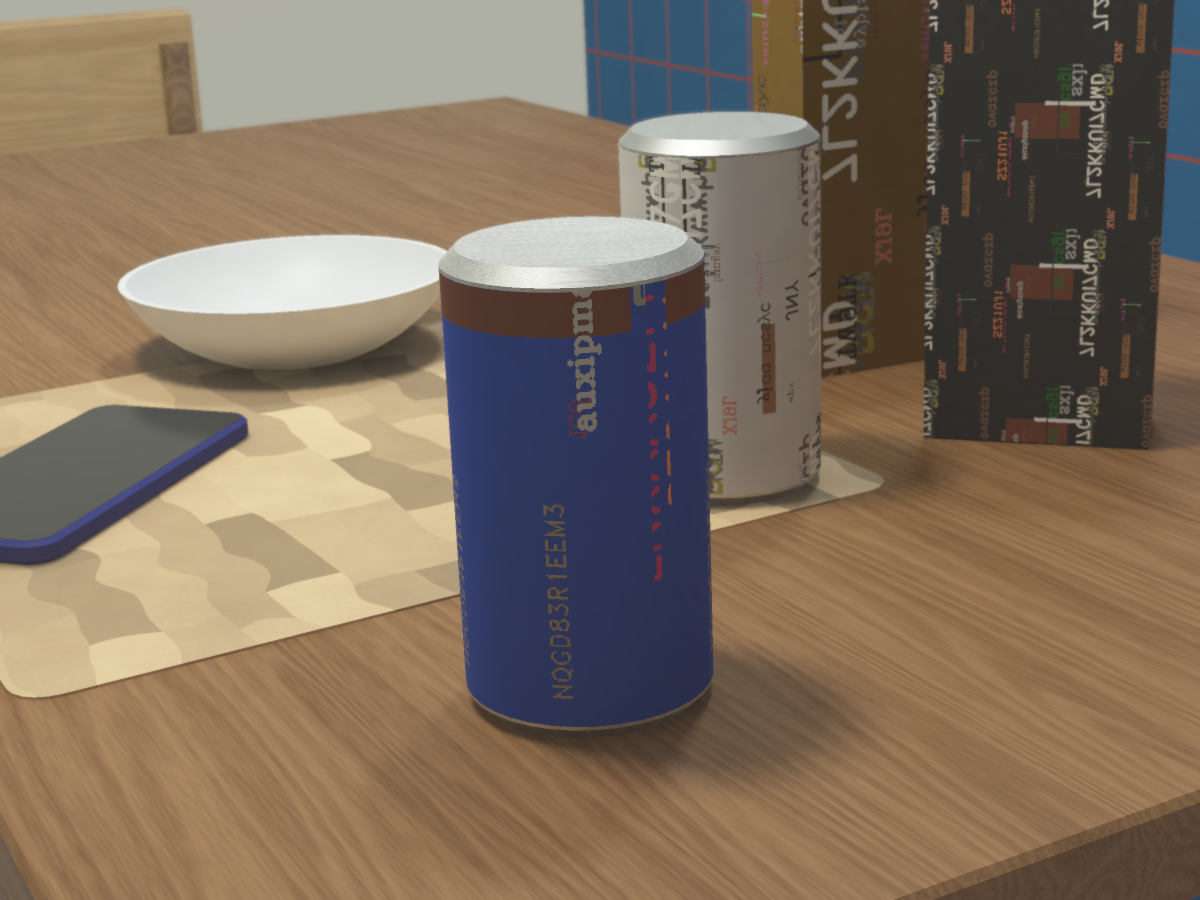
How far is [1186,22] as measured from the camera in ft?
3.388

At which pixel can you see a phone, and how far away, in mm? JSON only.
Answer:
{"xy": [101, 473], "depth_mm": 677}

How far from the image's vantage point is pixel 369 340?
0.812 m

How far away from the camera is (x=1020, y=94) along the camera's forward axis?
2.159ft

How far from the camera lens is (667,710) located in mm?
491

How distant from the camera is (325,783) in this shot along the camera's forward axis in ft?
1.552

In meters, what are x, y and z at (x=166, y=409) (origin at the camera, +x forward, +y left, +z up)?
(0.747, 0.167, 0.016)

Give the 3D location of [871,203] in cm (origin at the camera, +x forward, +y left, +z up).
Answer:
(77.2, -10.8, 9.8)

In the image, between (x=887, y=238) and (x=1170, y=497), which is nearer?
(x=1170, y=497)

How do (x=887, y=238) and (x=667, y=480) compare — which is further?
(x=887, y=238)

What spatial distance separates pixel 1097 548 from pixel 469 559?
0.217 meters

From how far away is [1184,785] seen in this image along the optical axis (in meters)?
0.456

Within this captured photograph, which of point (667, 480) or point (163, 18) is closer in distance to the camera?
point (667, 480)

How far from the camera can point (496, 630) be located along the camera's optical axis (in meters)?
0.487

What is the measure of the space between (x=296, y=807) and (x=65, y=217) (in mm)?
782

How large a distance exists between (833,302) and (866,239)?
0.028 m

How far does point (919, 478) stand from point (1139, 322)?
9.4 cm

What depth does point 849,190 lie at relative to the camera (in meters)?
0.765
